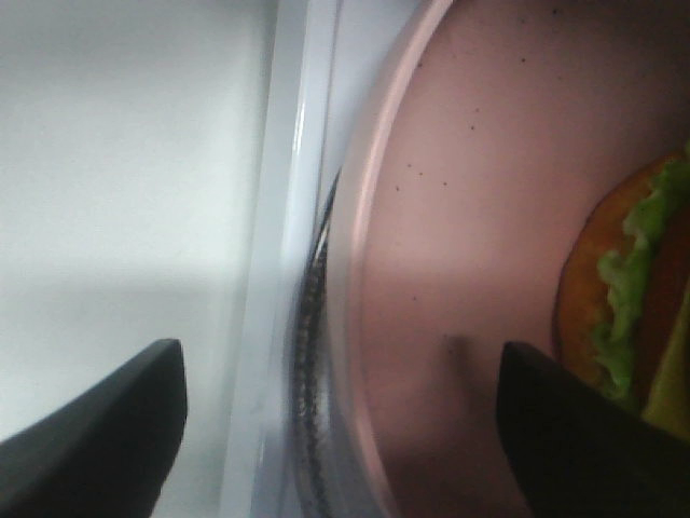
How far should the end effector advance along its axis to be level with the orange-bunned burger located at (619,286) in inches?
1.5 inches.
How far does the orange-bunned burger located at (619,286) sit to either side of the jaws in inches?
Right: 3.1 inches.
